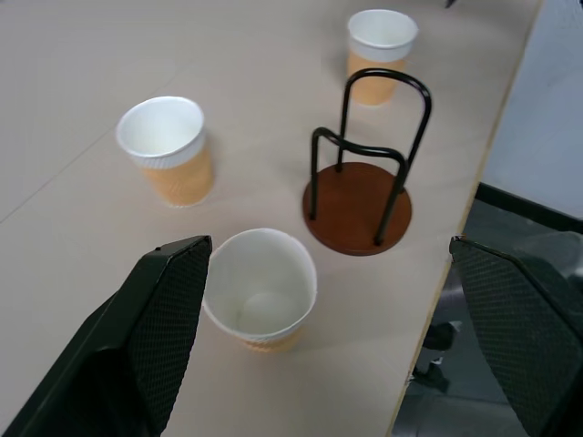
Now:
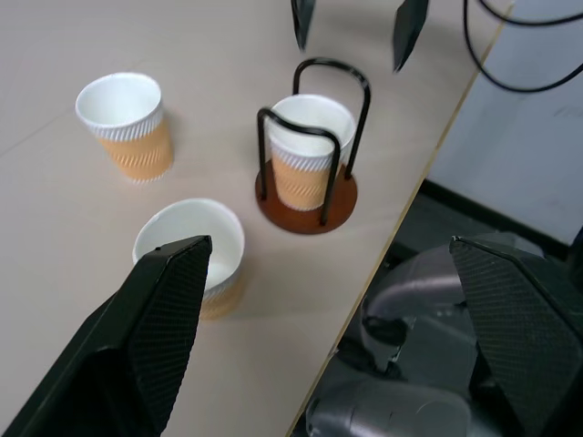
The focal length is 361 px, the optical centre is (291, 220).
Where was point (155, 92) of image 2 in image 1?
[197, 117]
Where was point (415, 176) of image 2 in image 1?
[469, 182]
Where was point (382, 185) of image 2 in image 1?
[435, 195]
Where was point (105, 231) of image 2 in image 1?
hidden
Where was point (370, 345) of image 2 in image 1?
hidden
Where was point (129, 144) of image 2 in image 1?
[172, 172]
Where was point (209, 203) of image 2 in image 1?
[268, 234]
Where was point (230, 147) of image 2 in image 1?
[270, 165]
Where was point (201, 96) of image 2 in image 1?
[234, 112]
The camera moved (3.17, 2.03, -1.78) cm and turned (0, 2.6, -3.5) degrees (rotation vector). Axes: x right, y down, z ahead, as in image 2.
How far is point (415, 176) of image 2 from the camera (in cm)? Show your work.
Match in image 1: (469, 182)
Lens distortion: small
Corrected for the turn = (469, 182) rotated by (0, -2.6, 3.5) degrees = (451, 193)
Parallax in x = 451 − 415 = 36 px
Pixels from centre = 451 − 291 = 160 px
Depth = (focal length × move right − pixels from centre × move ahead) ÷ parallax = (361 × 3.17 − 160 × (-1.78)) ÷ 36 = (1144.37 − (-284.8)) ÷ 36 = 1429.17 ÷ 36 = 39.7 cm
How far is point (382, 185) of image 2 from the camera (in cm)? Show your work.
Match in image 1: (435, 195)
Lens distortion: small
Corrected for the turn = (435, 195) rotated by (0, -2.6, 3.5) degrees = (418, 204)
Parallax in x = 418 − 382 = 36 px
Pixels from centre = 418 − 291 = 127 px
Depth = (focal length × move right − pixels from centre × move ahead) ÷ parallax = (361 × 3.17 − 127 × (-1.78)) ÷ 36 = (1144.37 − (-226.06)) ÷ 36 = 1370.43 ÷ 36 = 38.1 cm
